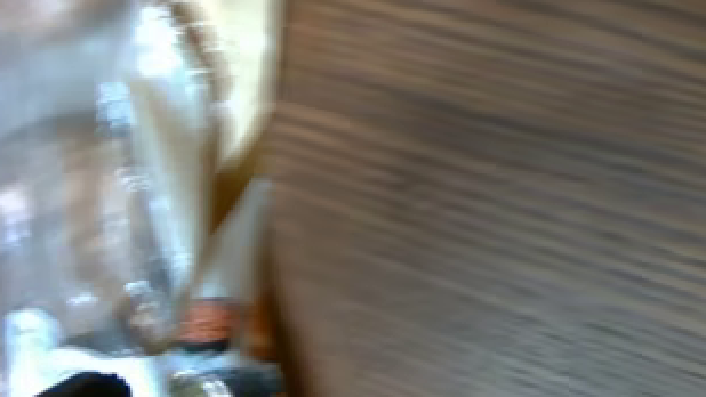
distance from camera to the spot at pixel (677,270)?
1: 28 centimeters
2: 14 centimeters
2
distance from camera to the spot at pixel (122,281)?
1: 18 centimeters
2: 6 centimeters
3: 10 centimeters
1
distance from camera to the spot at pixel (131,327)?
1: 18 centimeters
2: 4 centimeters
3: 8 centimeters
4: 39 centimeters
1
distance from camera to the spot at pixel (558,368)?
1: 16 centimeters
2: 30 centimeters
1
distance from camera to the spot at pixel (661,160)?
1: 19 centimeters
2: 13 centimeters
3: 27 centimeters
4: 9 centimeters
2
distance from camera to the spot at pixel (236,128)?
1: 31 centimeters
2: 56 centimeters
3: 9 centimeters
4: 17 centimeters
4
